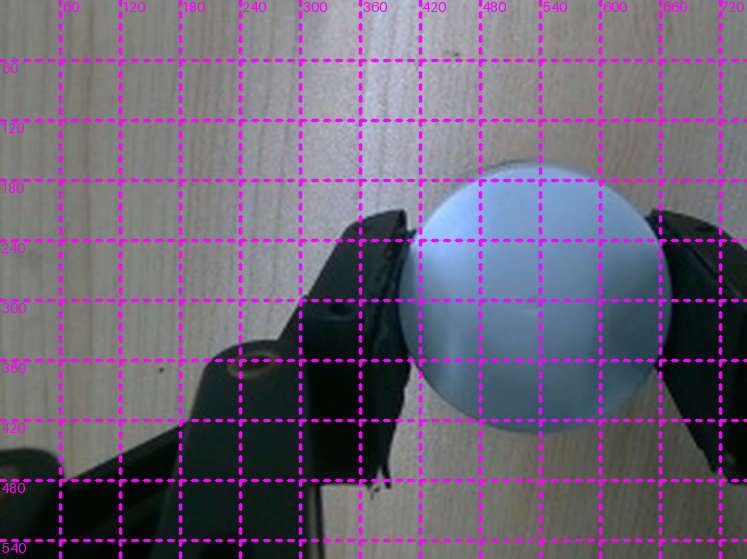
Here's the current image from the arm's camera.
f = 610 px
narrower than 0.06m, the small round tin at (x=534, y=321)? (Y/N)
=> Y
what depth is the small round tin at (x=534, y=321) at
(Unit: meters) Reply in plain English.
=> The photo places the small round tin at (x=534, y=321) at a depth of 0.086m.
